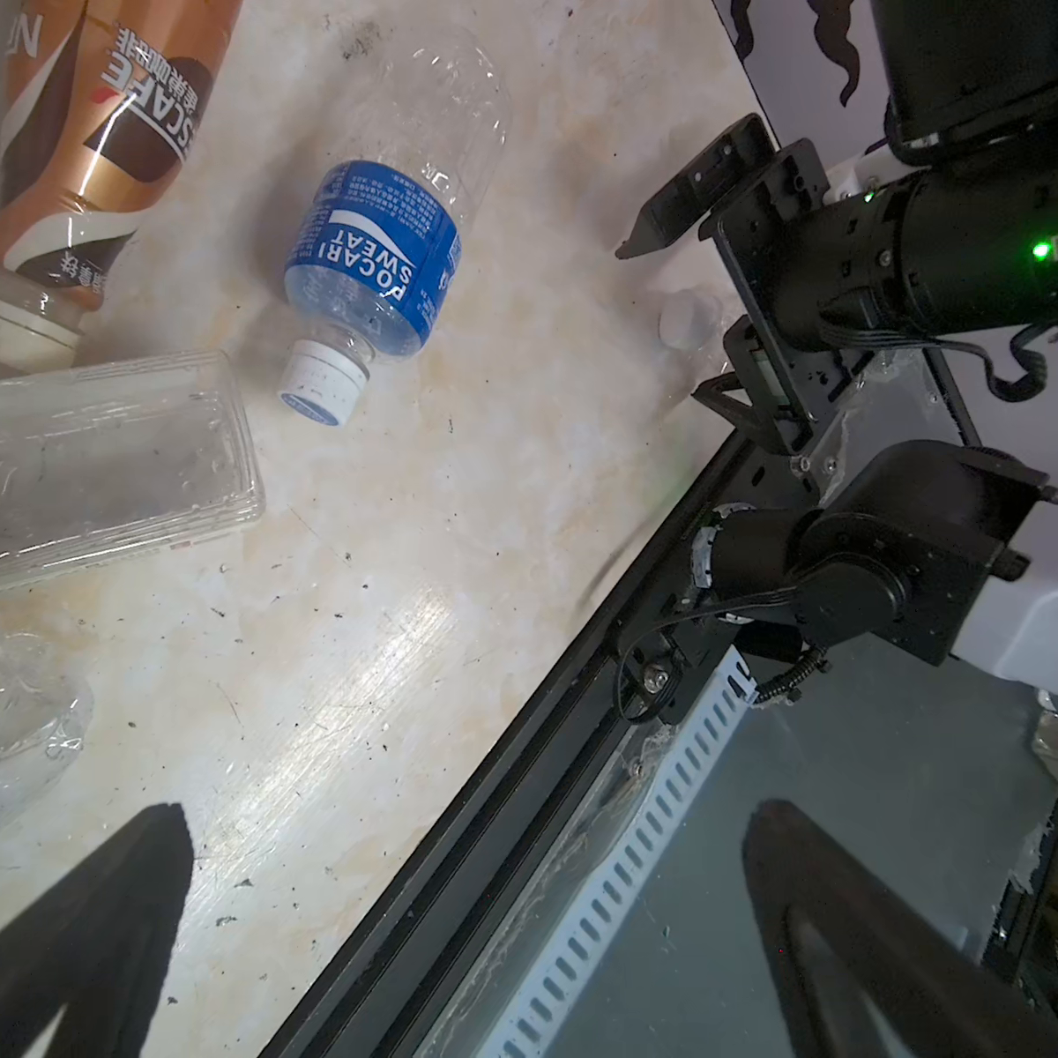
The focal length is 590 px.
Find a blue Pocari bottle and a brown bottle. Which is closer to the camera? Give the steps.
Blue Pocari bottle: at (374, 258), depth ≈ 22.1 cm
Brown bottle: at (109, 63), depth ≈ 18.9 cm
Compare the depths: 18.9 < 22.1
Closer to the camera: brown bottle
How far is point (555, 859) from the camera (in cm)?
31.7
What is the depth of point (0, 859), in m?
0.21
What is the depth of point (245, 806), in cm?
25.2
